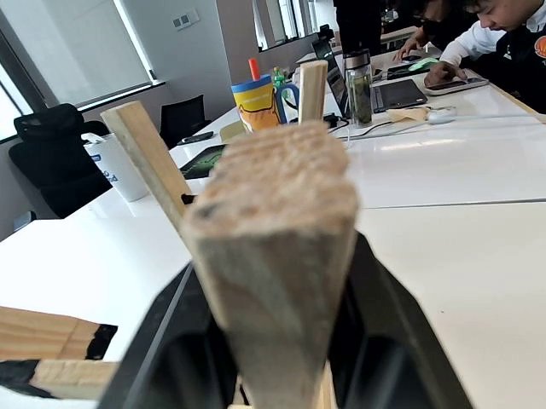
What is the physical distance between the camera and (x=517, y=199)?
0.34m

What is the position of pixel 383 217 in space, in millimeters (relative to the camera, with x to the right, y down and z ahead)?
(156, 1, 385)

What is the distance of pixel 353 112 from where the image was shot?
731 mm

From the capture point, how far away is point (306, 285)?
6.0cm

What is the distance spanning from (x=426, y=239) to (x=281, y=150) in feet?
1.06

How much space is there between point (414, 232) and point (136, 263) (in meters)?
0.45

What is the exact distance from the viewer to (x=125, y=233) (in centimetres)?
56.9

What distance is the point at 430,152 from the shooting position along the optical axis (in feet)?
1.68

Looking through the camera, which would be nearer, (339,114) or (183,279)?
(183,279)

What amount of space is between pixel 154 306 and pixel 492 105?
839 millimetres

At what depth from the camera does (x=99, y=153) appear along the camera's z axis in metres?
0.65

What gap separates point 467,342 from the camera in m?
0.22

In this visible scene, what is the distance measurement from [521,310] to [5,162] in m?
2.09

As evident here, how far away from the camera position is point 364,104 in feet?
2.31

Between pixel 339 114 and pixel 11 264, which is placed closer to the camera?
pixel 11 264

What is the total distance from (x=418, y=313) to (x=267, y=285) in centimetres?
3.5

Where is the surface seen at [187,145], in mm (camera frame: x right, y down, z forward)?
(-398, -313, 1133)

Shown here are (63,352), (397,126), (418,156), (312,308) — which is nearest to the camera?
(312,308)

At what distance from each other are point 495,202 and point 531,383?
24.3 centimetres

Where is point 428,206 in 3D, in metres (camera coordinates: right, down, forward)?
(0.219, -0.015, 0.379)

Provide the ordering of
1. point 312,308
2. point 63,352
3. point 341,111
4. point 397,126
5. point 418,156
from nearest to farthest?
1. point 312,308
2. point 63,352
3. point 418,156
4. point 397,126
5. point 341,111

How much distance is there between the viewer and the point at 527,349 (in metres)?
0.20

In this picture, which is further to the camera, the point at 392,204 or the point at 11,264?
the point at 11,264
